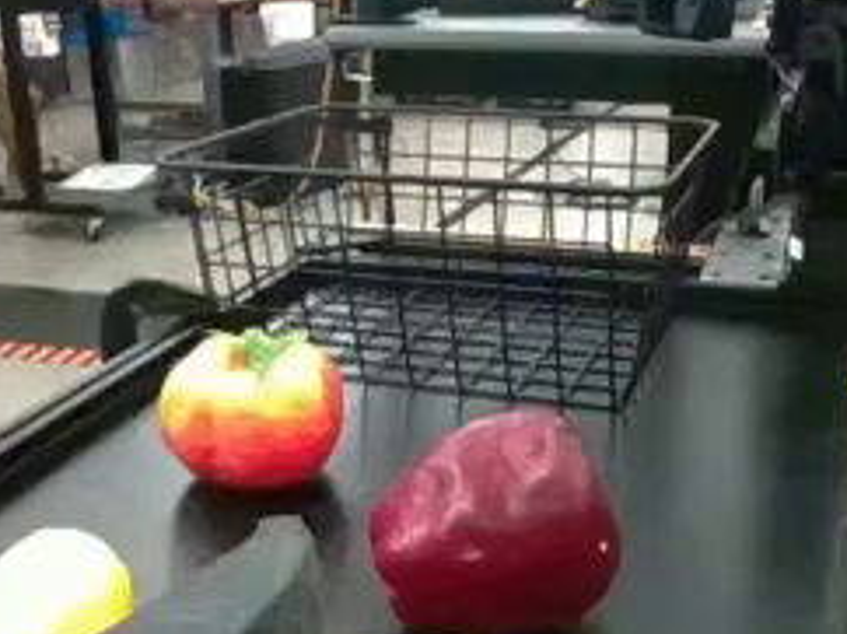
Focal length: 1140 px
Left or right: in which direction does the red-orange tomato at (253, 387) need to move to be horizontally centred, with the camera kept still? right
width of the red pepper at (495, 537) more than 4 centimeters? yes
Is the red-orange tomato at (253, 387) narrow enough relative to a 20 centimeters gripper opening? yes
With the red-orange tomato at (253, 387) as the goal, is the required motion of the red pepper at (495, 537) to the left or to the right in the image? left
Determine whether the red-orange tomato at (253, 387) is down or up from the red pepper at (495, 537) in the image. up
